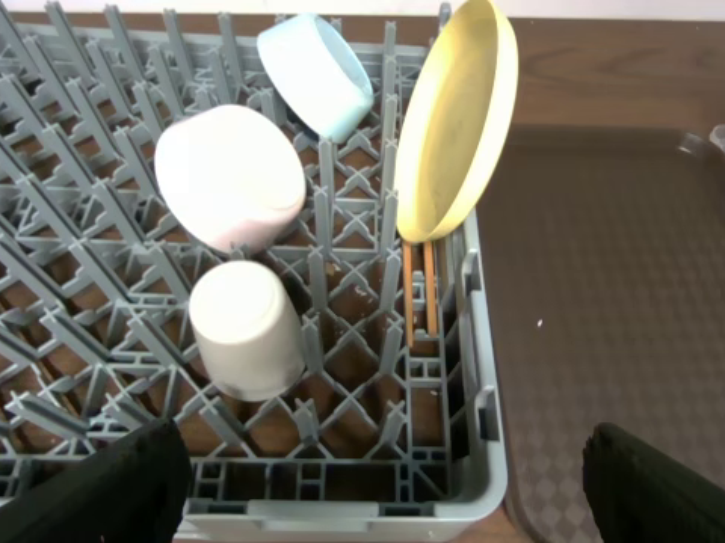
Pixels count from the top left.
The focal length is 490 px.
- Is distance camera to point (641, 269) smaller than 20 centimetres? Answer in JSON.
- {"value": false}
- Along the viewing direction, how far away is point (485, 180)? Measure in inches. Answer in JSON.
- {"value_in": 12.3}
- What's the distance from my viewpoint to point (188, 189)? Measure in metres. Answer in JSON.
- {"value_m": 0.346}
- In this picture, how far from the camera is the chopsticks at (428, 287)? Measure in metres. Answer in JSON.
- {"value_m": 0.409}
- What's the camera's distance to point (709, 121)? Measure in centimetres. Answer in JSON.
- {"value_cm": 54.8}
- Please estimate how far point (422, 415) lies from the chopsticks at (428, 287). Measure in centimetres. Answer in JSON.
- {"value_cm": 10.4}
